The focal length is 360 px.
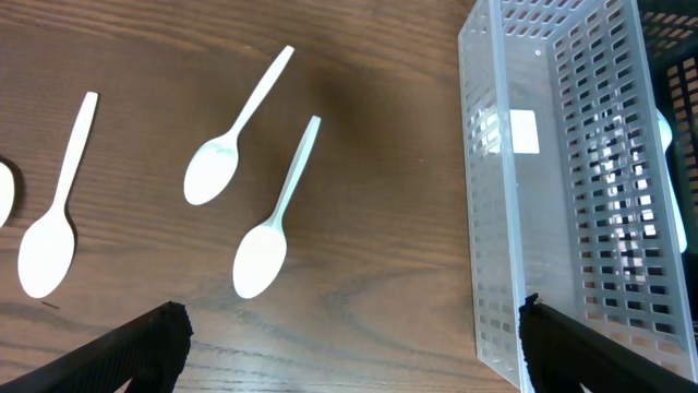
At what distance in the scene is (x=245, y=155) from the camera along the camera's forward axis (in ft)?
1.016

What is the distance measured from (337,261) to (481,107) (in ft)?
0.596

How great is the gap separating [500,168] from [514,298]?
0.307 feet

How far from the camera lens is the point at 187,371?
0.892 feet

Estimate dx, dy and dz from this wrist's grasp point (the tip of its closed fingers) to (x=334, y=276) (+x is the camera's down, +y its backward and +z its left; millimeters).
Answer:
(34, -207, 14)

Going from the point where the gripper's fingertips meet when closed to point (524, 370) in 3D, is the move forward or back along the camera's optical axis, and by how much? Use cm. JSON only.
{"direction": "forward", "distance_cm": 13.6}

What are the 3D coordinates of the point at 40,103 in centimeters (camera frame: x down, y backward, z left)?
(-7.8, -29.3, 26.0)

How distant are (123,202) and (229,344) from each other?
0.472 feet

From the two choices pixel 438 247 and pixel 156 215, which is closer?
pixel 156 215

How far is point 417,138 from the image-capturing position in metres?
0.338

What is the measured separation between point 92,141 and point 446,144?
1.023ft

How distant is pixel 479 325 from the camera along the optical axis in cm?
30.7

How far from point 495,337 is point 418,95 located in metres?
0.226

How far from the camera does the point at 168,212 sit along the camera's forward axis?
291 mm

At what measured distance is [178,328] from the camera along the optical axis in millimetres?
91

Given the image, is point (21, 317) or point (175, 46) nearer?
point (21, 317)

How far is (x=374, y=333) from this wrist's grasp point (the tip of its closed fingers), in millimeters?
220

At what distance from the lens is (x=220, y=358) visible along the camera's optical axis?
0.910ft

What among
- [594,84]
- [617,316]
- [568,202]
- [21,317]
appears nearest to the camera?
[21,317]

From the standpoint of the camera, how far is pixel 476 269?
1.023ft

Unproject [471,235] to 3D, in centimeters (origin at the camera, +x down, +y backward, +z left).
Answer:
(3.5, -32.3, -10.9)

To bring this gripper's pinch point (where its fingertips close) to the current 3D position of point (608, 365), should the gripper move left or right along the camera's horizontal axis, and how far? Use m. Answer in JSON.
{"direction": "right", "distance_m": 0.048}

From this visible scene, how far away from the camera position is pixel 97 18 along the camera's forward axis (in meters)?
0.314

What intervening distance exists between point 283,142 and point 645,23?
0.371 m

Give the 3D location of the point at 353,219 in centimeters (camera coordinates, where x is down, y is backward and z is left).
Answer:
(2.0, -31.4, -0.1)

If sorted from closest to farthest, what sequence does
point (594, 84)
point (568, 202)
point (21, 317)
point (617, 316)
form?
point (21, 317)
point (617, 316)
point (594, 84)
point (568, 202)
